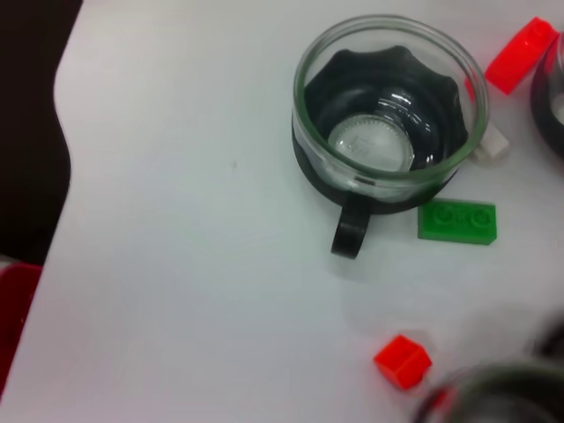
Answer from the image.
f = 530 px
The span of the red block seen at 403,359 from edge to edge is 2 centimeters.
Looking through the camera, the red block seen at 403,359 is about 21 centimeters away.
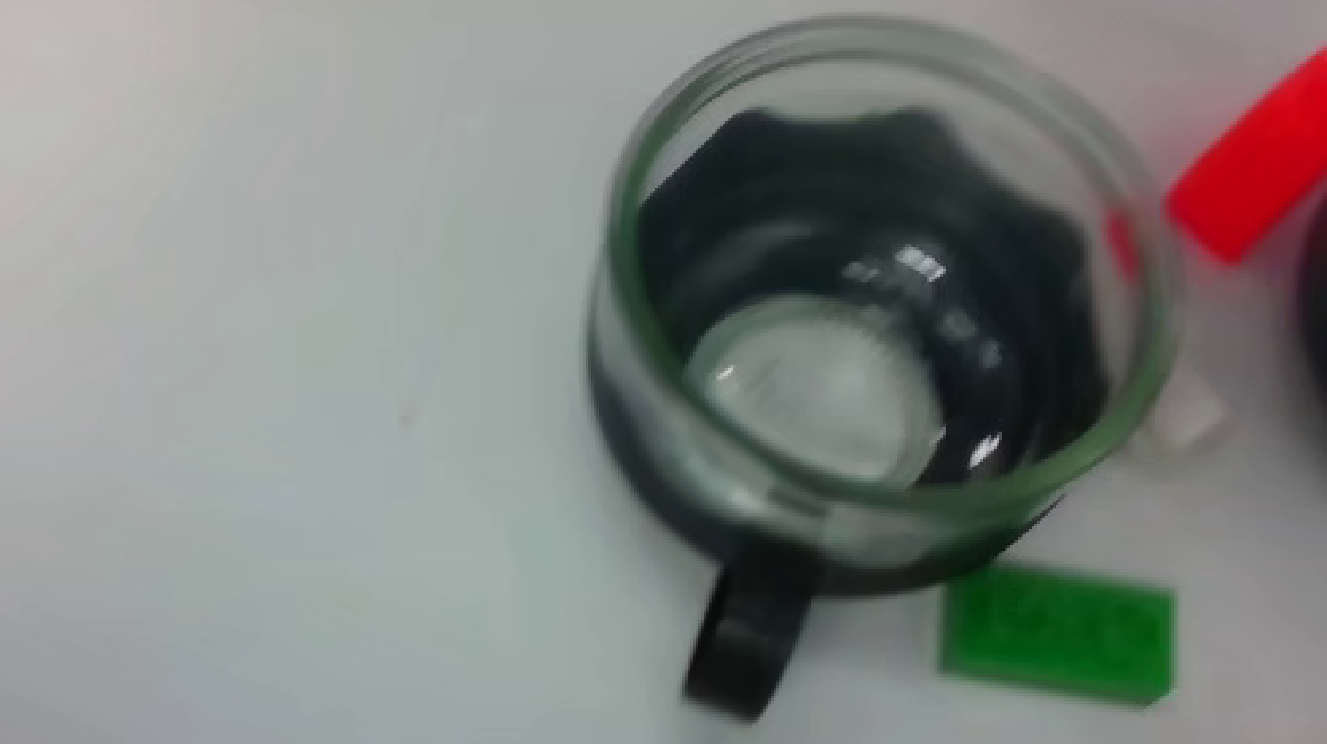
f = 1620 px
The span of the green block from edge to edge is 2 centimeters.
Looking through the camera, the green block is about 25 centimeters away.
